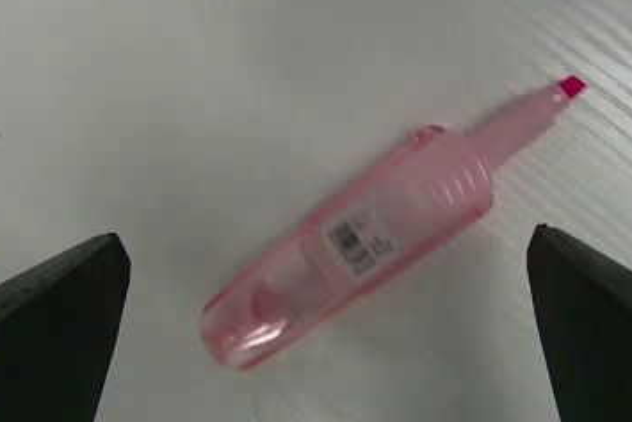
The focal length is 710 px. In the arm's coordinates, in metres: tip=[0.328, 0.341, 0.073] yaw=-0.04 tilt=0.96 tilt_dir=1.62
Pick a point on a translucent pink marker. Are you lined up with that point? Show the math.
Translucent pink marker: at (431, 186)
Where the gripper would land if it went straight down: (350, 240)
Error right in the picture ≈ 0.021 m
Error up in the picture ≈ 0.014 m
Picture right, in the arm's axes = (cos(yaw), sin(yaw)) = (cos(-0.04), sin(-0.04)) = (0.999, -0.040)
Picture up, in the arm's axes = (-sin(yaw), cos(yaw)) = (0.040, 0.999)
Move = error right × picture right + error up × picture up = 0.021 × (0.999, -0.040) + 0.014 × (0.040, 0.999) = (0.022, 0.013) m
Goal = tip + move = (0.328, 0.341) + (0.022, 0.013) = (0.350, 0.354) m
Distance to move = √(0.022² + 0.013²) = 0.026 m
Lined up (within 0.02 m)? 0.026 ≥ 0.02, so no
